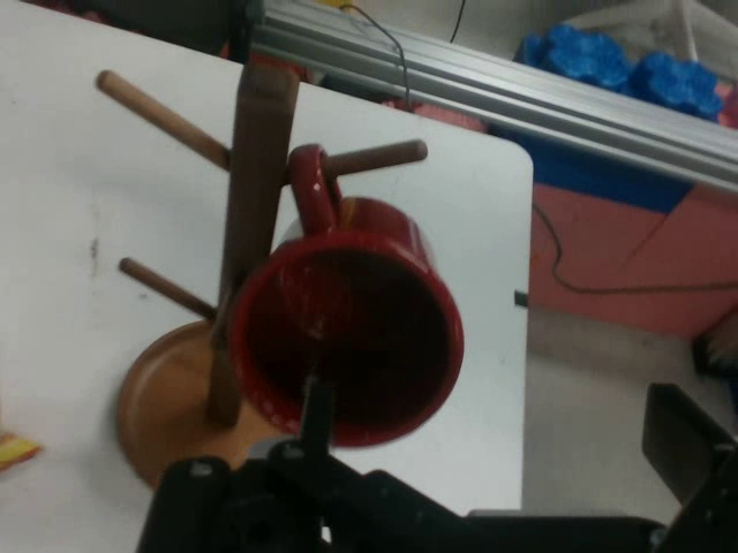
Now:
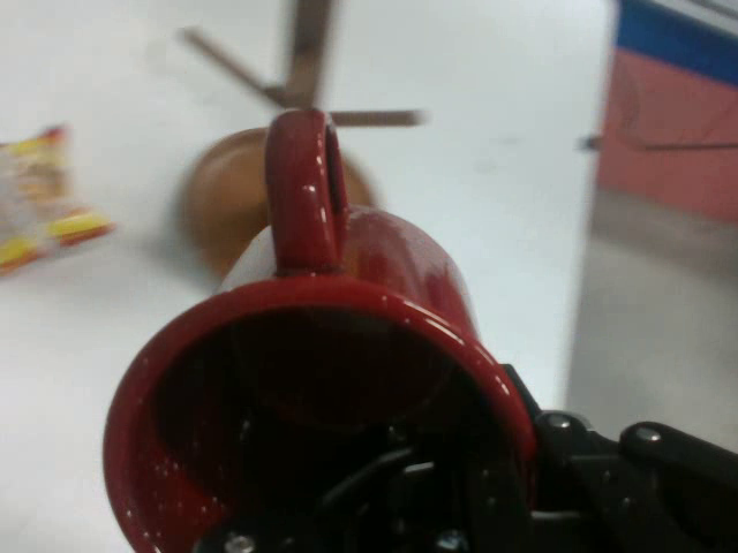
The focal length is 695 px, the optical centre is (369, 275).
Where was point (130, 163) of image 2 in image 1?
[64, 371]
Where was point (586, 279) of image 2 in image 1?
[539, 404]
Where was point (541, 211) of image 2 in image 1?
[485, 376]
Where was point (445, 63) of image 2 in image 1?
hidden
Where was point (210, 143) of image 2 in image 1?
[147, 340]
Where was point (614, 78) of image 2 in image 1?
[541, 212]
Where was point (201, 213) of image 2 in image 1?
[138, 420]
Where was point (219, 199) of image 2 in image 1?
[158, 403]
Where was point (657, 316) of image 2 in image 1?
[613, 435]
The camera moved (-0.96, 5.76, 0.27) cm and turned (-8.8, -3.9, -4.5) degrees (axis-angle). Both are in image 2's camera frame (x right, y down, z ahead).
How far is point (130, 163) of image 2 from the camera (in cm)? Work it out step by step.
Match in image 1: (64, 371)
Lens distortion: small
With the camera's turn undone = (64, 371) rotated by (8.8, 3.9, 4.5) degrees = (118, 241)
Shift in y = 241 - 163 = 78 px
Pixels from centre = 241 - 275 = -34 px
Depth = (focal length * move down - pixels from centre * move ahead) / shift = (695 * 5.76 - (-34) * 0.27) / 78 = (4003.2 - (-9.18)) / 78 = 4012.38 / 78 = 51.4 cm
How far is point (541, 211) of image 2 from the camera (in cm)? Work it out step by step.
Match in image 1: (485, 376)
Lens distortion: small
With the camera's turn undone = (485, 376) rotated by (8.8, 3.9, 4.5) degrees = (529, 280)
Shift in y = 280 - 211 = 69 px
Pixels from centre = 280 - 275 = 5 px
Depth = (focal length * move down - pixels from centre * move ahead) / shift = (695 * 5.76 - 5 * 0.27) / 69 = (4003.2 - 1.35) / 69 = 4001.85 / 69 = 58.0 cm
